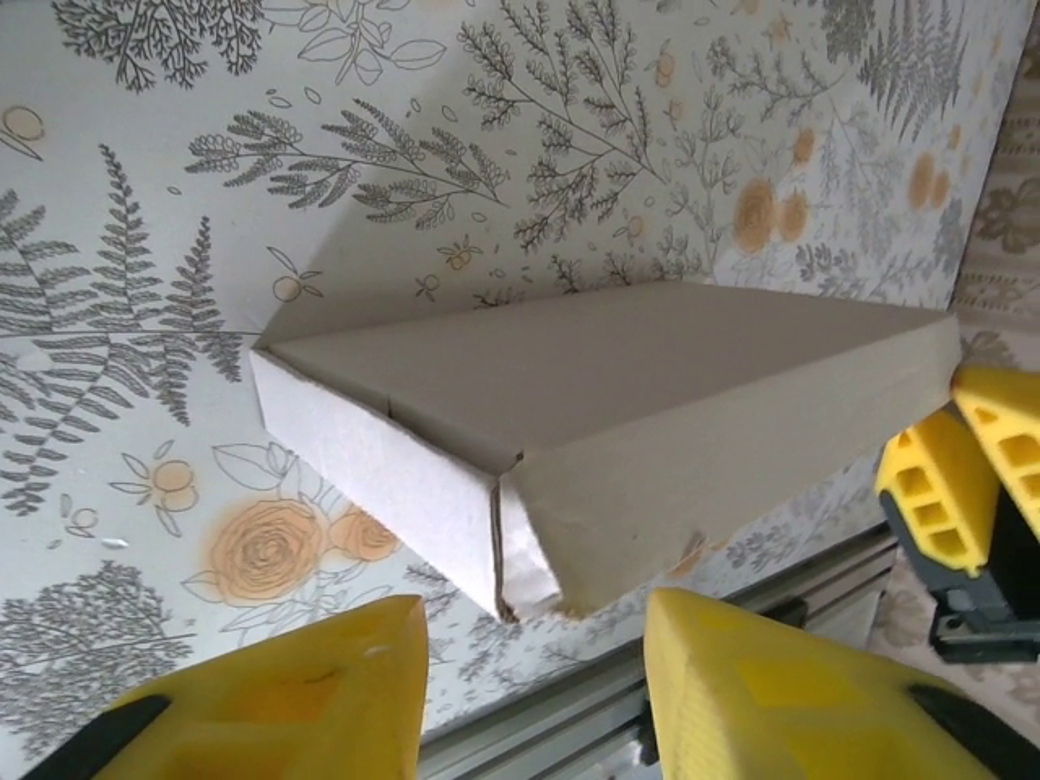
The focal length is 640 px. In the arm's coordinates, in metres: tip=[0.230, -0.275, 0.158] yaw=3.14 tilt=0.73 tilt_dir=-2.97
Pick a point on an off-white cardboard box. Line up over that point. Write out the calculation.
Off-white cardboard box: at (554, 446)
Spot straight below the gripper: (464, 567)
Offset right in the image ≈ 0.014 m
Offset up in the image ≈ 0.021 m
Image right, in the arm's axes = (cos(yaw), sin(yaw)) = (cos(3.14), sin(3.14)) = (-1.000, 0.002)
Image up, in the arm's axes = (-sin(yaw), cos(yaw)) = (-0.002, -1.000)
Move = offset right × image right + offset up × image up = 0.014 × (-1.000, 0.002) + 0.021 × (-0.002, -1.000) = (-0.014, -0.021) m
Goal = tip + move = (0.230, -0.275) + (-0.014, -0.021) = (0.216, -0.296) m
Length of the move = √((-0.014)² + (-0.021)²) = 0.025 m
Lined up before moving (within 0.02 m)? 0.025 ≥ 0.02, so no
